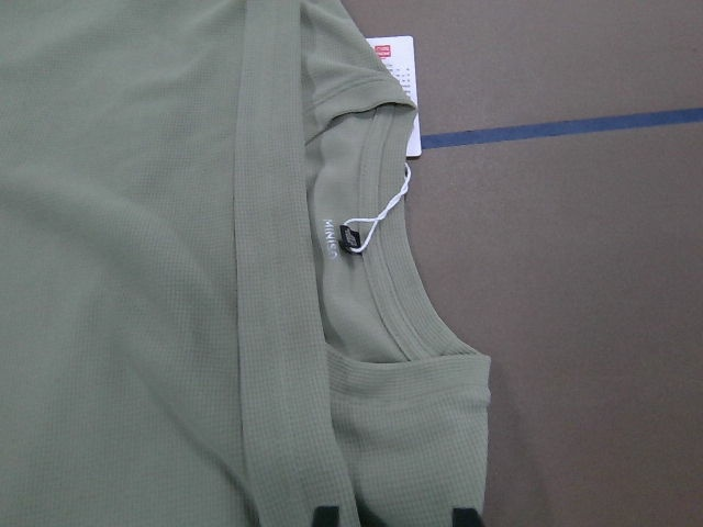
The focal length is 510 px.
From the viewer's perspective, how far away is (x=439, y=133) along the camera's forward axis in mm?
308

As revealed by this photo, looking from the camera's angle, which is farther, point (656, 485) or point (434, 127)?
point (434, 127)

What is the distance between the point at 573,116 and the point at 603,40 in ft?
0.237

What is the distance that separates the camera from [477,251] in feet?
0.895

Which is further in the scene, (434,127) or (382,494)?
(434,127)

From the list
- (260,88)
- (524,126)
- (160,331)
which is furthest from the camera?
(260,88)

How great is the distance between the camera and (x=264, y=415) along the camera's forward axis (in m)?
0.239

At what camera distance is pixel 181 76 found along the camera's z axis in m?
0.338

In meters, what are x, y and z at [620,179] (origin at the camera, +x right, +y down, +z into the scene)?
(0.152, -0.047, 0.289)

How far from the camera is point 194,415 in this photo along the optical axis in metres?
0.241

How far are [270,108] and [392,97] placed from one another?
0.253 feet

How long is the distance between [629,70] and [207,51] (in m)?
0.279

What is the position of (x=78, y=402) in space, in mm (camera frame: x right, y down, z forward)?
(-133, 68, 246)

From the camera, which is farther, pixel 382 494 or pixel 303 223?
pixel 303 223

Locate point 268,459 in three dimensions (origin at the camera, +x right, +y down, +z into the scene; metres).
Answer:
(-0.038, 0.090, 0.230)

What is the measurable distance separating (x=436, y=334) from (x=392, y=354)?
24mm

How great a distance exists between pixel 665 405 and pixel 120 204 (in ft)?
0.985

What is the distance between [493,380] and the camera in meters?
0.243

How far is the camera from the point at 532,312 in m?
0.258

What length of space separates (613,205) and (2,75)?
401 mm

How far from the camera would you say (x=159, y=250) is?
0.913 ft

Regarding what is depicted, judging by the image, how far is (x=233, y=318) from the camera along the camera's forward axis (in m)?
0.261

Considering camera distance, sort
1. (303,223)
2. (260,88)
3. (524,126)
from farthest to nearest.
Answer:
(260,88), (524,126), (303,223)
